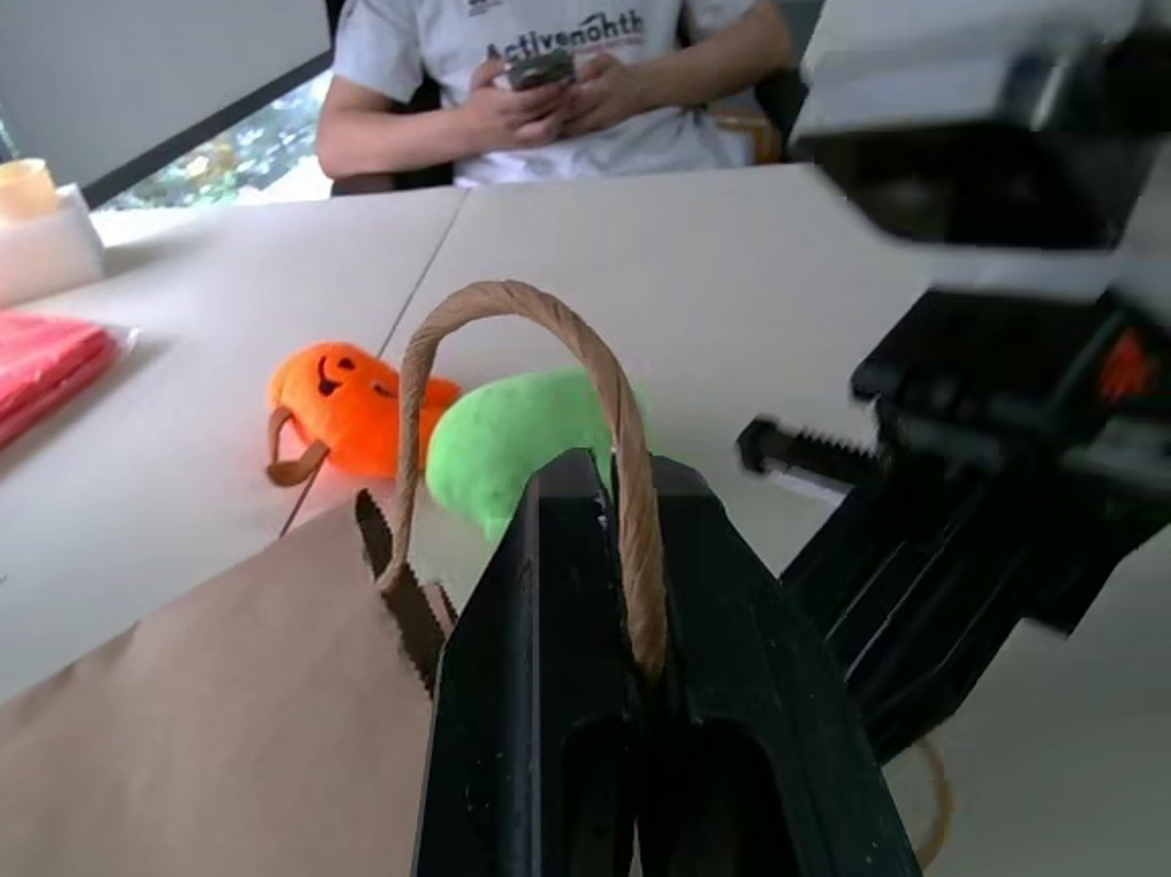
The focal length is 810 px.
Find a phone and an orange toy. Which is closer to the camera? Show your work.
Phone: at (537, 69), depth ≈ 87.0 cm
Orange toy: at (331, 391), depth ≈ 36.6 cm
Comparison: 36.6 < 87.0
Answer: orange toy
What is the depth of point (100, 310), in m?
0.581
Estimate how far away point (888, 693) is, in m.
0.133
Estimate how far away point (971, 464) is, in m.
0.148
